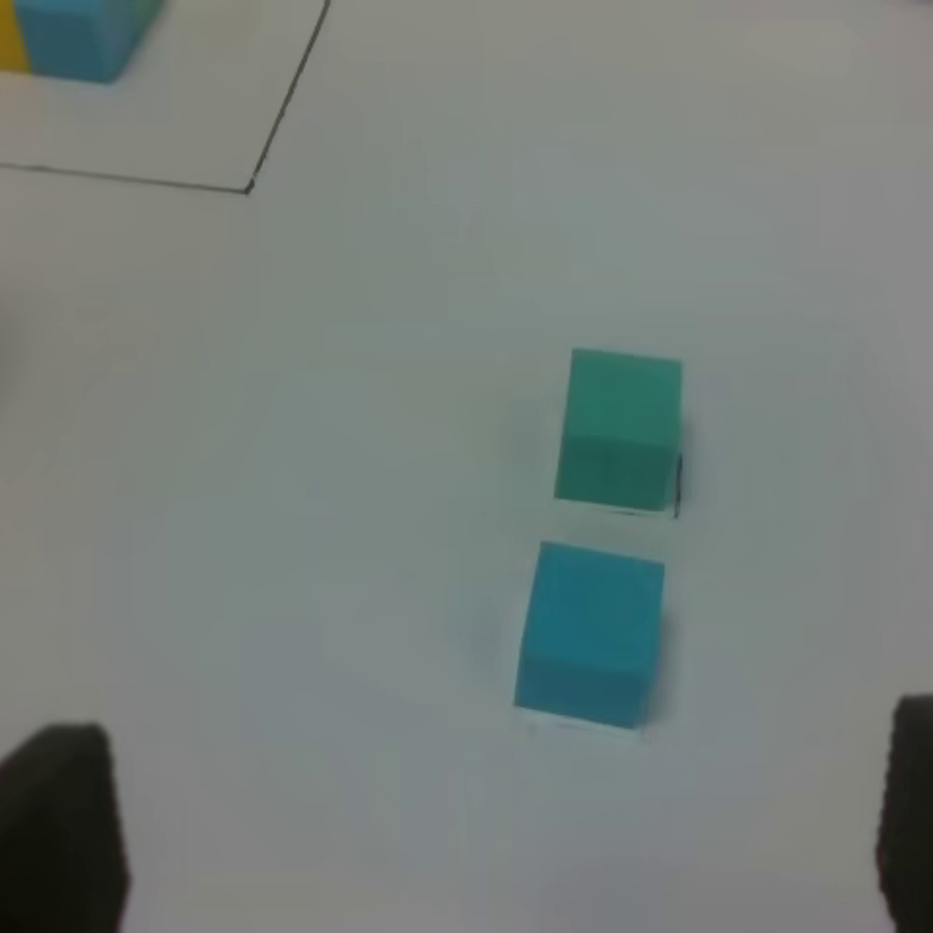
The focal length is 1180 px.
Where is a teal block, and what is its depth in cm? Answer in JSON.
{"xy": [619, 428], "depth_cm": 40.8}
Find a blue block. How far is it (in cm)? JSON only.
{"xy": [589, 632], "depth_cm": 35.9}
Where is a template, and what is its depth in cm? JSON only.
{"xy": [39, 30], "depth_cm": 56.8}
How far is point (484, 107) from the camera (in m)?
0.58
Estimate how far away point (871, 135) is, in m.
0.58
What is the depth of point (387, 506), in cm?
42.9
